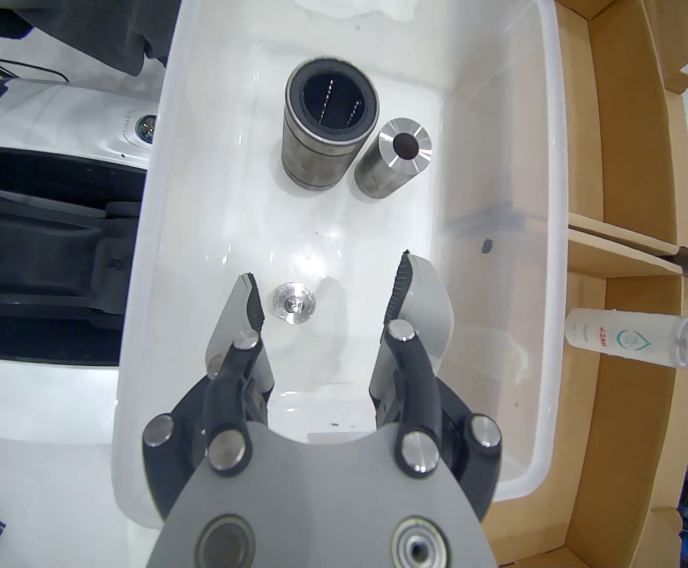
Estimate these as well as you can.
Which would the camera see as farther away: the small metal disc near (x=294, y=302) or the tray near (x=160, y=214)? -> The small metal disc, it's more distant.
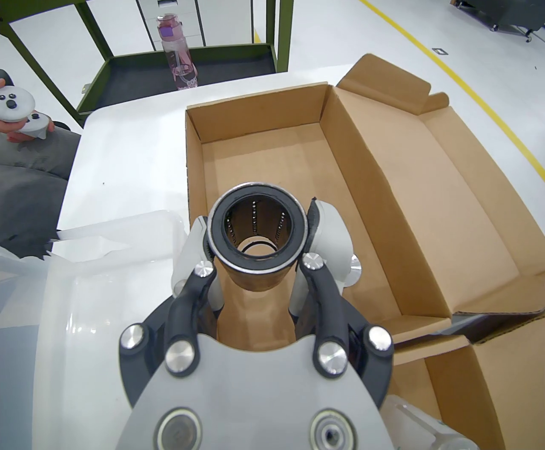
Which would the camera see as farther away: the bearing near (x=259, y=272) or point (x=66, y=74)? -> Point (x=66, y=74), it's more distant.
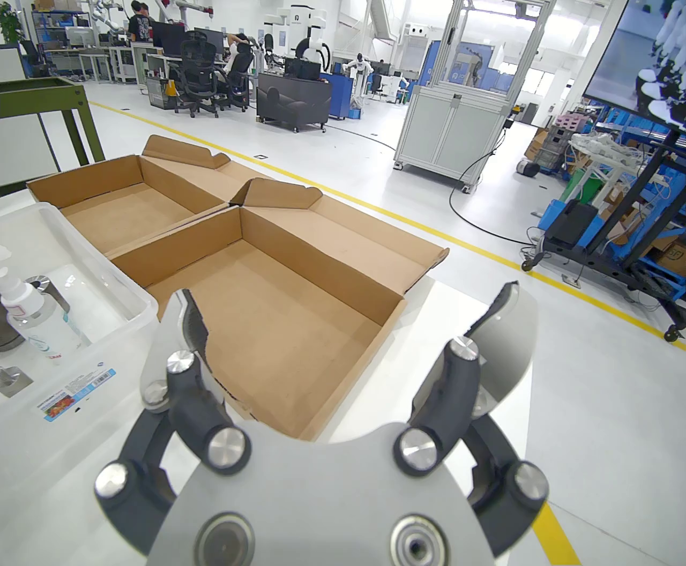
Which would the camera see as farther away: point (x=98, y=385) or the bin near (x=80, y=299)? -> The bin near (x=80, y=299), it's more distant.
